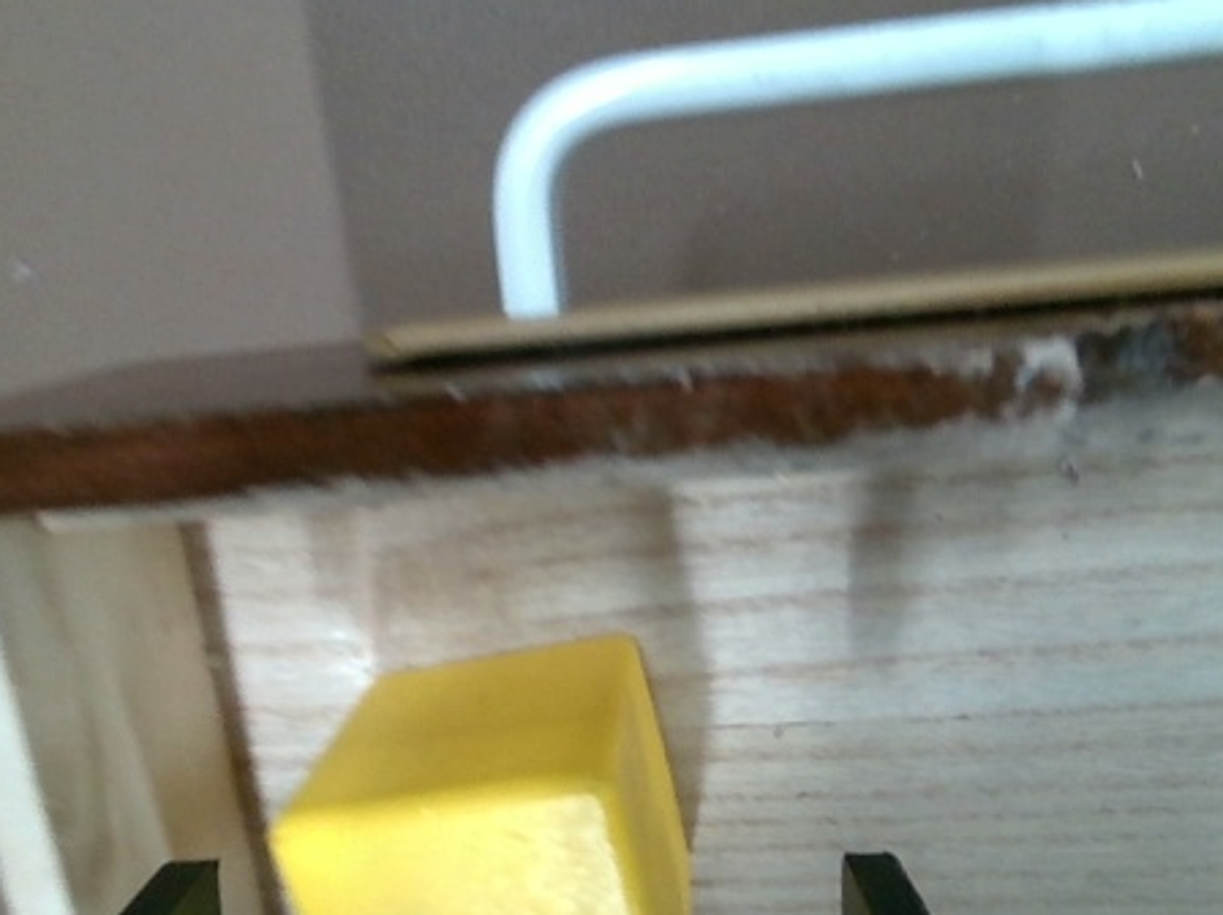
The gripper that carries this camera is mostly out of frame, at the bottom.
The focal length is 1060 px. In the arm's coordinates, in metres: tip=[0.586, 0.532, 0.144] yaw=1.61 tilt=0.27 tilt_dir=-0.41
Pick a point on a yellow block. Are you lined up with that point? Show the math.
Yellow block: pixel (505, 880)
Where the gripper would land: (533, 875)
Offset right in the picture ≈ 0.001 m
Offset up in the picture ≈ 0.022 m
Picture right, in the arm's axes = (cos(yaw), sin(yaw)) = (cos(1.61), sin(1.61)) = (-0.039, 0.999)
Picture up, in the arm's axes = (-sin(yaw), cos(yaw)) = (-0.999, -0.039)
Move = offset right × picture right + offset up × picture up = 0.001 × (-0.039, 0.999) + 0.022 × (-0.999, -0.039) = (-0.022, 0.000) m
Target = tip + move = (0.586, 0.532) + (-0.022, 0.000) = (0.564, 0.532) m
Length of the move = √((-0.022)² + 0.000²) = 0.022 m
Lined up (within 0.02 m)? 0.022 ≥ 0.02, so no
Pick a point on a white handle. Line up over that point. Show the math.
White handle: pixel (867, 66)
Where the gripper would land: (533, 875)
Offset right in the picture ≈ 0.059 m
Offset up in the picture ≈ 0.121 m
Picture right, in the arm's axes = (cos(yaw), sin(yaw)) = (cos(1.61), sin(1.61)) = (-0.039, 0.999)
Picture up, in the arm's axes = (-sin(yaw), cos(yaw)) = (-0.999, -0.039)
Move = offset right × picture right + offset up × picture up = 0.059 × (-0.039, 0.999) + 0.121 × (-0.999, -0.039) = (-0.123, 0.054) m
Target = tip + move = (0.586, 0.532) + (-0.123, 0.054) = (0.463, 0.586) m
Length of the move = √((-0.123)² + 0.054²) = 0.134 m
Lined up to begin with (within 0.02 m)? 0.134 ≥ 0.02, so no
